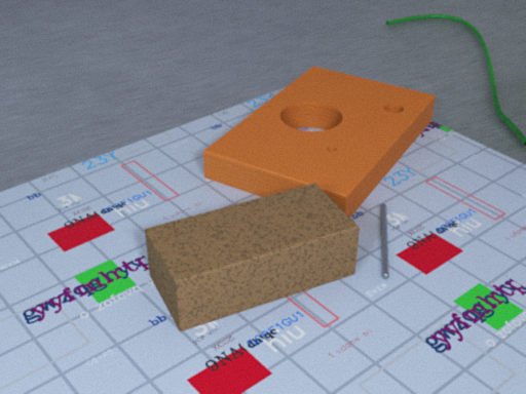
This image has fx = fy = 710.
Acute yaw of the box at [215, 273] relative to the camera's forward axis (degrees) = 64
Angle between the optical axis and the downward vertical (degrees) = 56
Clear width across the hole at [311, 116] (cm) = 5
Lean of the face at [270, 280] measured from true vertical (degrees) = 0
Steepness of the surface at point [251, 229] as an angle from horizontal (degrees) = 0
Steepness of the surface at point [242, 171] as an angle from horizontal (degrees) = 90
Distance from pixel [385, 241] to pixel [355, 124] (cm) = 12
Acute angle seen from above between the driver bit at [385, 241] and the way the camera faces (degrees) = 7
